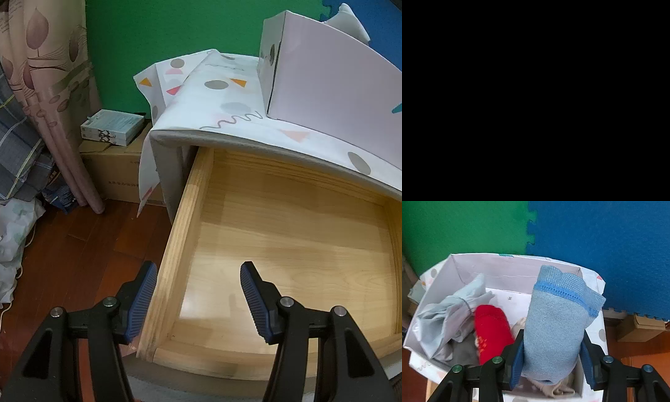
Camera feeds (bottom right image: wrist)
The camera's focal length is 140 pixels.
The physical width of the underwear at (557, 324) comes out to 4.4cm.
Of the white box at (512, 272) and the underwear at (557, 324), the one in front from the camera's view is the underwear.
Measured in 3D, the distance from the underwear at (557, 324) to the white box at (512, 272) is 22.0cm.
